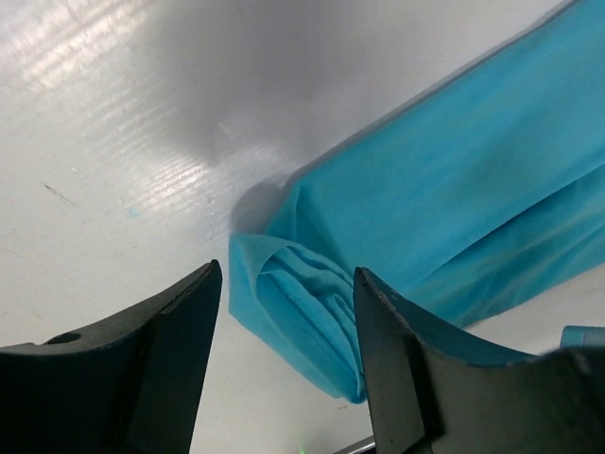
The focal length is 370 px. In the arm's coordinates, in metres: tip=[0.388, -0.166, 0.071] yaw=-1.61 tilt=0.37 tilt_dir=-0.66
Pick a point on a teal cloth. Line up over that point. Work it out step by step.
Teal cloth: pixel (469, 200)
Going straight down, the gripper lands at: (267, 201)
Gap right in the image ≈ 0.121 m
Gap up in the image ≈ -0.010 m
Image right, in the arm's axes = (cos(yaw), sin(yaw)) = (cos(-1.61), sin(-1.61)) = (-0.039, -0.999)
Image up, in the arm's axes = (-sin(yaw), cos(yaw)) = (0.999, -0.039)
Move = gap right · image right + gap up · image up = 0.121 · (-0.039, -0.999) + (-0.010) · (0.999, -0.039) = (-0.015, -0.120) m
Goal = tip + move = (0.388, -0.166) + (-0.015, -0.120) = (0.373, -0.286) m
Distance to move = √((-0.015)² + (-0.120)²) = 0.121 m
Lined up to begin with (within 0.02 m)? 0.121 ≥ 0.02, so no
